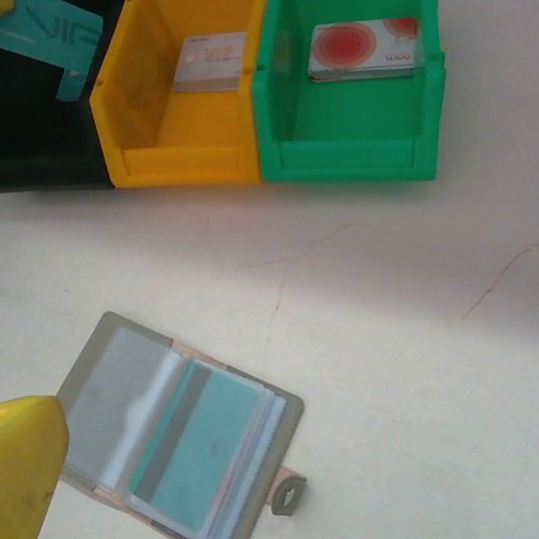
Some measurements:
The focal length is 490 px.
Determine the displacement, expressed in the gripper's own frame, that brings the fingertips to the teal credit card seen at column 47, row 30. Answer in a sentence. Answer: The gripper should go 0.197 metres to the left, 0.057 metres up and 0.334 metres forward.
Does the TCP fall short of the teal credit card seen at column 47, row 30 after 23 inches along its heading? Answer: No.
